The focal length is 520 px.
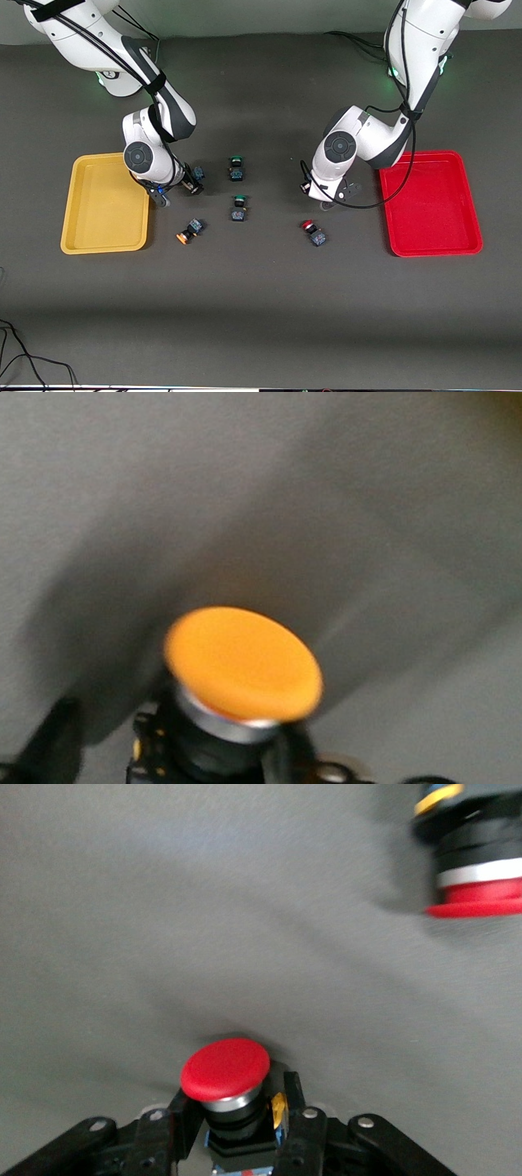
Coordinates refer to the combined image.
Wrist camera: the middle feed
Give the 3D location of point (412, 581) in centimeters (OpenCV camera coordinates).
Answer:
(4.3, -0.2, 15.6)

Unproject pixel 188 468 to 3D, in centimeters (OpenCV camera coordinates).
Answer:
(-1.8, -3.0, 12.7)

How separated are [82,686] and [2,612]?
32 millimetres

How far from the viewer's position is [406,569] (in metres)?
0.15

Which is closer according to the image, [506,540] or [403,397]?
[403,397]

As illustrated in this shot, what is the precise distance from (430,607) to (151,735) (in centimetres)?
8.9

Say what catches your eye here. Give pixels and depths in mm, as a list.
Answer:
- yellow-capped button (227, 724): 121 mm

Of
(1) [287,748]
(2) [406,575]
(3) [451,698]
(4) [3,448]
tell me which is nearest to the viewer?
(4) [3,448]

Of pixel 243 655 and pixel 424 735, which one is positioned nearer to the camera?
pixel 243 655

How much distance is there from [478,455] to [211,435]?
72 mm

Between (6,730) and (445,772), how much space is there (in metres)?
0.15

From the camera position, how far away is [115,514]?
0.416ft

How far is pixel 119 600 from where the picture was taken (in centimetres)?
13.8

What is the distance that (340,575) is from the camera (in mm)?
149

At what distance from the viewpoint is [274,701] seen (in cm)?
12.2

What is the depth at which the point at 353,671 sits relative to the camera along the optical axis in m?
0.16

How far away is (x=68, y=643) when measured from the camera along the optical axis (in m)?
0.14

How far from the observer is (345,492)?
0.14 m
